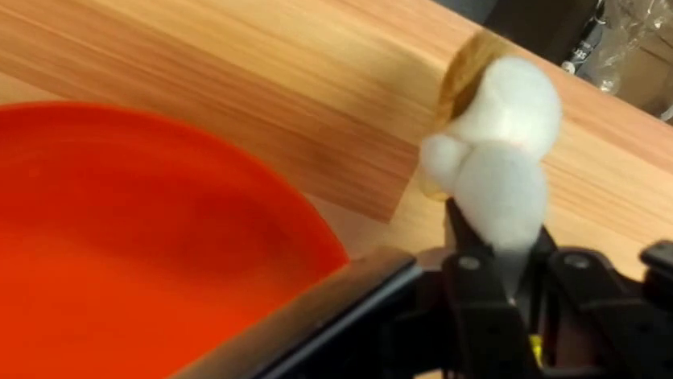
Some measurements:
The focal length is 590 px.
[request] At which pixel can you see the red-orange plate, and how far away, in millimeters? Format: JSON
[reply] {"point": [82, 286], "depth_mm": 206}
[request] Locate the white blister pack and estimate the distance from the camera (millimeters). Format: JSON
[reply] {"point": null, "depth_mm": null}
